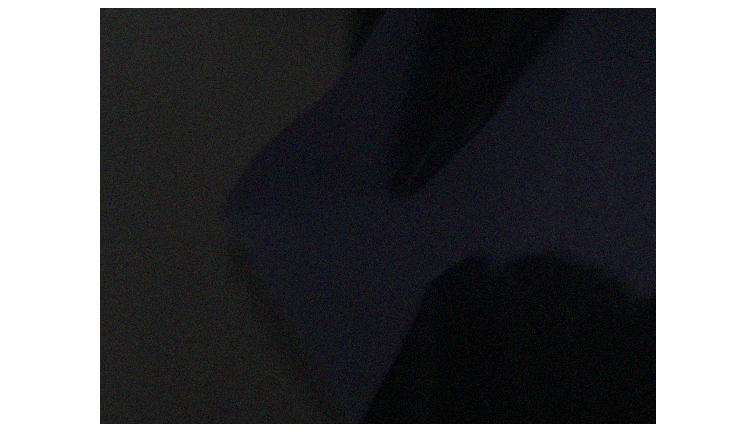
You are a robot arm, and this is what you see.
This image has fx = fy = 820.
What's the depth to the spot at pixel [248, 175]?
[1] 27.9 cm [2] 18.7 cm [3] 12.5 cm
[3] 12.5 cm
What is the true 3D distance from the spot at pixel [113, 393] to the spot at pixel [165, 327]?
1.1 cm
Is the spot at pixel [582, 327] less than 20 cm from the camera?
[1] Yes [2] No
[1] Yes
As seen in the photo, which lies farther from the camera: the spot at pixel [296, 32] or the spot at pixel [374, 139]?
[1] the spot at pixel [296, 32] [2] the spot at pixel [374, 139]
[1] the spot at pixel [296, 32]
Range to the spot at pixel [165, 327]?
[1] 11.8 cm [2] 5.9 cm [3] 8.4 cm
[1] 11.8 cm
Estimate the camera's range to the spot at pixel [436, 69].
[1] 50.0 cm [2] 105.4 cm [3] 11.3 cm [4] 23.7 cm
[3] 11.3 cm
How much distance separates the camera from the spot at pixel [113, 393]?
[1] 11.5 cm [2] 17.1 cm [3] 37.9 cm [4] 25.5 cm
[1] 11.5 cm
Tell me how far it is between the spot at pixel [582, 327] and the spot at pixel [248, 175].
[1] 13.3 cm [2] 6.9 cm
[2] 6.9 cm
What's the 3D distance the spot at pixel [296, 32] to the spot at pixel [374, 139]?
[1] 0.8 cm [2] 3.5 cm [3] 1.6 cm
[2] 3.5 cm
